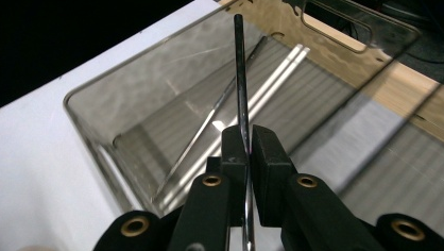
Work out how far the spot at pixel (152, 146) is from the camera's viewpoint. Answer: About 9.5 in.
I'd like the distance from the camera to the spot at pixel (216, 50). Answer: About 10.4 in.
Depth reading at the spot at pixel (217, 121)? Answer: About 9.8 in.
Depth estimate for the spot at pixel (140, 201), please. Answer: About 8.0 in.
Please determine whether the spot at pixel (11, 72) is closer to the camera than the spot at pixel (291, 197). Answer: No.
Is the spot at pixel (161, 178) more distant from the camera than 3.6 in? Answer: Yes.
